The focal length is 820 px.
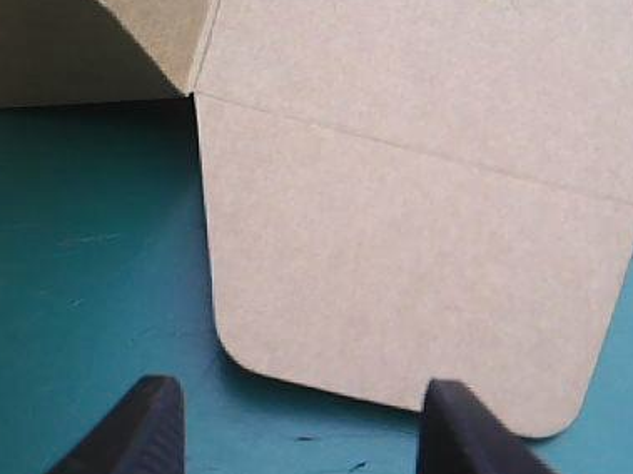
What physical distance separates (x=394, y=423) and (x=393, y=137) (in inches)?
4.21

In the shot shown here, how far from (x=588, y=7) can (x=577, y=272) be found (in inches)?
5.28

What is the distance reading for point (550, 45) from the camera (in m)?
0.350

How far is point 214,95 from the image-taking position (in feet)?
1.009

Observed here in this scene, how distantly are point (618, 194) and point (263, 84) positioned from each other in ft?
0.464

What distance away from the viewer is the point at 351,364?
26.7 centimetres

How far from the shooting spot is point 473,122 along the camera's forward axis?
0.323 metres

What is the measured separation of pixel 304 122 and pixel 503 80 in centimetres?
8.7

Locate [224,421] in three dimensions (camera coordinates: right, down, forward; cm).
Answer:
(-3.0, 6.0, 26.8)

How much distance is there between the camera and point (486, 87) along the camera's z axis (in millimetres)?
333

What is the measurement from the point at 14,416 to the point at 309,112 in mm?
149

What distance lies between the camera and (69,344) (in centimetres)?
27.7

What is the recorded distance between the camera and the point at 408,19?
34.8cm

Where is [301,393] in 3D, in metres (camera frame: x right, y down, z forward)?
(-0.005, 0.052, 0.274)

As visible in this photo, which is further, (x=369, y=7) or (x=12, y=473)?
(x=369, y=7)

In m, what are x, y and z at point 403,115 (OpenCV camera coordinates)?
(0.034, -0.047, 0.320)

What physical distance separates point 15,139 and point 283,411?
148 mm

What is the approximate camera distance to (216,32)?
0.324 m

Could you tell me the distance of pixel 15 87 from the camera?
30.0 centimetres
